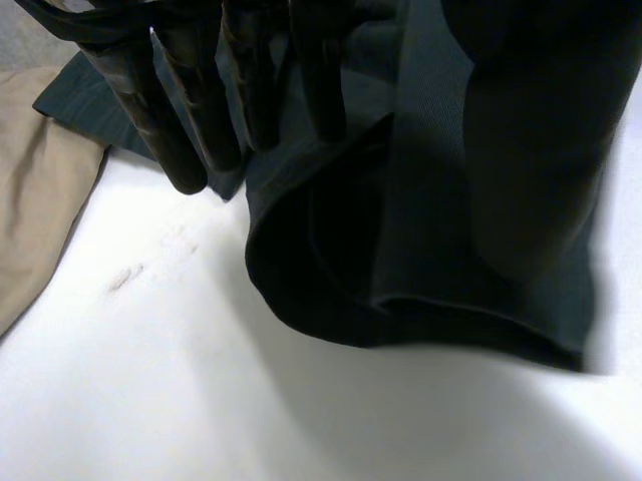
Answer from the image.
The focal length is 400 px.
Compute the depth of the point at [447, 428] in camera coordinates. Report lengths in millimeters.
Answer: approx. 144 millimeters
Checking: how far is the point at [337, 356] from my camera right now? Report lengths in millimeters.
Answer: approx. 173 millimeters
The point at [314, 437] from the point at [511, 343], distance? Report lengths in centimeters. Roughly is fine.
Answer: approx. 9 centimeters
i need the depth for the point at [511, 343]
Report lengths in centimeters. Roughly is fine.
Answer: approx. 15 centimeters
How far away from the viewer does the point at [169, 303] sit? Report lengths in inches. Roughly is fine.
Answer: approx. 9 inches
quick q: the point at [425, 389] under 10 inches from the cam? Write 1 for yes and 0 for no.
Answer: 1
